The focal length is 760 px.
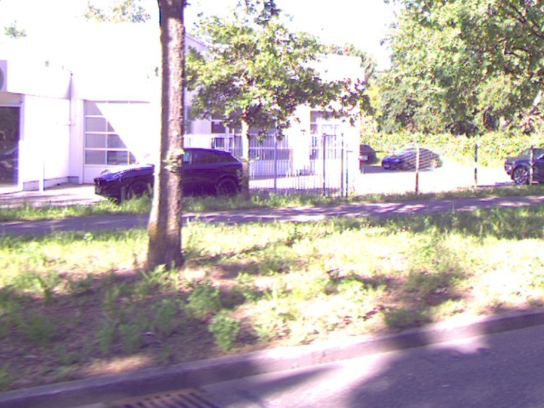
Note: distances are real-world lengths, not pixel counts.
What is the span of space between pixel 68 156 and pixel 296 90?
56.2ft

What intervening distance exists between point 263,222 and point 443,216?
3.00 meters

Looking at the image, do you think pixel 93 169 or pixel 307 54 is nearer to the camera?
pixel 307 54

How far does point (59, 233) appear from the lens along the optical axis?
939cm

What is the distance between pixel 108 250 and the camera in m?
8.63

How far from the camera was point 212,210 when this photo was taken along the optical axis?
12.6 metres

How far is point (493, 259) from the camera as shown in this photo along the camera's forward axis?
847cm

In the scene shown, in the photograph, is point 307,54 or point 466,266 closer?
point 466,266

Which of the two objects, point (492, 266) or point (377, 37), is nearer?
point (492, 266)

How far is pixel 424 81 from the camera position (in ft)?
70.0

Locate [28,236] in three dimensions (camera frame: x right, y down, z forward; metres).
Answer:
(-2.98, 0.38, 9.19)

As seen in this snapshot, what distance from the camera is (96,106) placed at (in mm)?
34709

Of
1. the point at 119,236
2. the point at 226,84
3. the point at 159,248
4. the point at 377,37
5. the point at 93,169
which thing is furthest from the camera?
the point at 93,169

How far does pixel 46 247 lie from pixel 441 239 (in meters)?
5.03

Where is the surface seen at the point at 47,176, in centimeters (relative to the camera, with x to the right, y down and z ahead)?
(-900, -108, 2999)

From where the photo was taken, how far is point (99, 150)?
35298 mm

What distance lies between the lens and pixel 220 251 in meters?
8.42

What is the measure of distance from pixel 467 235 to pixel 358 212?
2.41 metres

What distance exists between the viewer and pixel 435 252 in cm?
881

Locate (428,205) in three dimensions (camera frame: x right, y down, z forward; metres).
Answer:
(2.71, 0.00, 13.35)

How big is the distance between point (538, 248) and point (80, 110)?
1002 inches

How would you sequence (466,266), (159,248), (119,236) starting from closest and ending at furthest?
(159,248), (466,266), (119,236)

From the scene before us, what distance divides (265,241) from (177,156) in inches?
68.0
